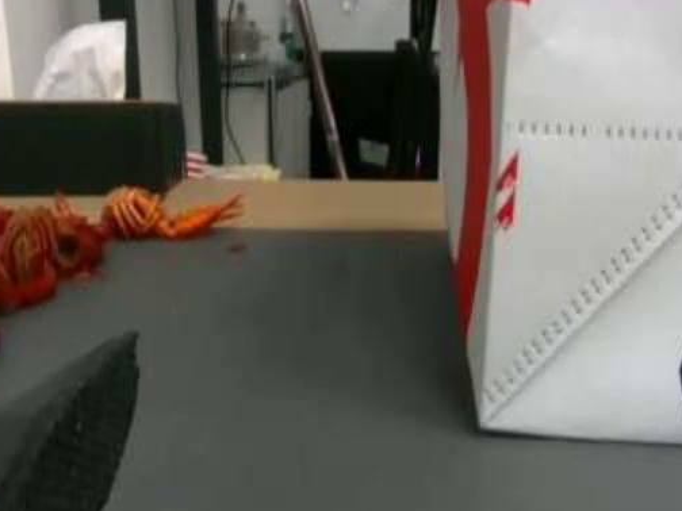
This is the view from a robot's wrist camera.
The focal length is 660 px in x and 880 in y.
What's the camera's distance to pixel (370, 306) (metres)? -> 0.422
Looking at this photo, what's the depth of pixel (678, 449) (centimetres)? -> 26.3
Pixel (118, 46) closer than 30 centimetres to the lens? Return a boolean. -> false
